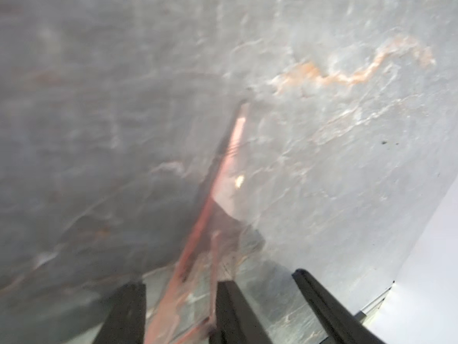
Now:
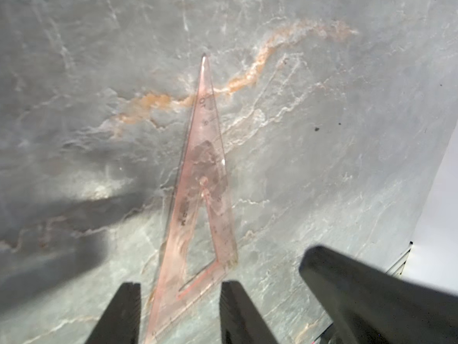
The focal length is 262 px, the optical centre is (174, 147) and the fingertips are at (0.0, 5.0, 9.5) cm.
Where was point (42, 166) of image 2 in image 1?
[229, 101]
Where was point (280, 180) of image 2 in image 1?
[348, 181]
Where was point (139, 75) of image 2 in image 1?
[309, 42]
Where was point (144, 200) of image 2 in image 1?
[270, 163]
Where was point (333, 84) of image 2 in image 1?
[406, 104]
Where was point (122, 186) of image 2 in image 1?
[263, 143]
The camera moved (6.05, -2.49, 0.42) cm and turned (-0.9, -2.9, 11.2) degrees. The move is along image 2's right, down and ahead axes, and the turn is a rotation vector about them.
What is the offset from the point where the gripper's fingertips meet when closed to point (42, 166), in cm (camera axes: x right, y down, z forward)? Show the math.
Same point in image 1: (229, 101)
Lens distortion: small
With the camera's turn undone = (229, 101) rotated by (0.9, 2.9, -11.2) degrees = (233, 85)
Parallax in x = 233 - 42 = 191 px
Pixels from centre = 233 - 174 = 59 px
Depth = (focal length · move right - pixels from centre · move ahead) / parallax = (262 · 6.05 - 59 · 0.42) / 191 = (1585.1 - 24.78) / 191 = 1560.32 / 191 = 8.2 cm
Right of the camera = (x - centre x) · depth / focal length = (42 - 174) · 8.2 / 262 = -4.1 cm
Down from the camera = (y - centre y) · depth / focal length = (166 - 147) · 8.2 / 262 = 0.6 cm
From the fingertips = (right, down, depth) - fingertips = (-4.1, 0.6, 8.2) - (0.0, 5.0, 9.5) = (-4.1, -4.4, -1.3) cm
If I closed now, would that point be between the fingertips? no
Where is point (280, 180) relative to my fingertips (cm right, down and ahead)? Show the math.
Same point in image 1: (348, 181)
Lens distortion: small
With the camera's turn undone = (348, 181) rotated by (0.9, 2.9, -11.2) degrees = (371, 141)
Parallax in x = 371 - 280 = 91 px
Pixels from centre = 371 - 174 = 197 px
Depth = (focal length · move right - pixels from centre · move ahead) / parallax = (262 · 6.05 - 197 · 0.42) / 91 = (1585.1 - 82.74) / 91 = 1502.36 / 91 = 16.5 cm
Right of the camera ≈ 6.7 cm
Down from the camera ≈ 1.9 cm
From the fingertips = (right, down, depth) - fingertips = (6.7, 1.9, 16.5) - (0.0, 5.0, 9.5) = (6.7, -3.1, 7.0) cm
If I closed now, would that point be between the fingertips? no
